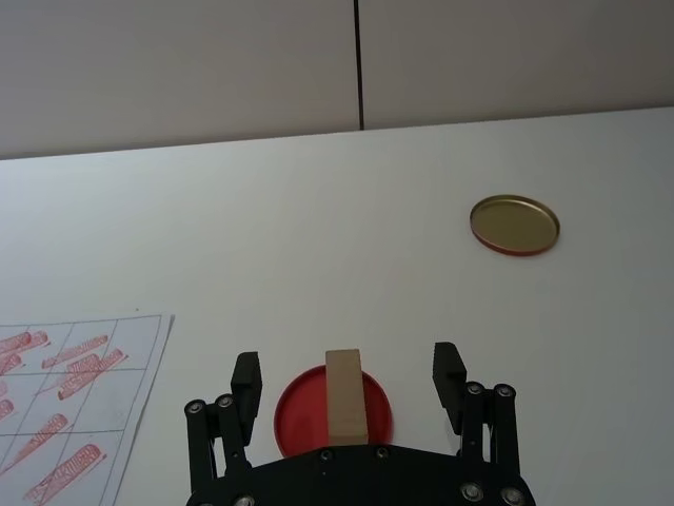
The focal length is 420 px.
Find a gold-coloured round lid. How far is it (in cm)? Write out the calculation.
Position in the image: (514, 222)
Edge pixels: (470, 225), (559, 225)
Apparent size = 559 - 470 = 89 px
Actual size ≈ 6.4 cm
Distance from the camera = focal length × actual size / apparent size = 420 × 6.4 / 89 = 30.2 cm
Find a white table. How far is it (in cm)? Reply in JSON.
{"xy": [262, 231], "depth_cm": 33.8}
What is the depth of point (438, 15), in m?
0.35
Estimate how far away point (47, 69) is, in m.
0.38
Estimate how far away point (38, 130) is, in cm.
42.4
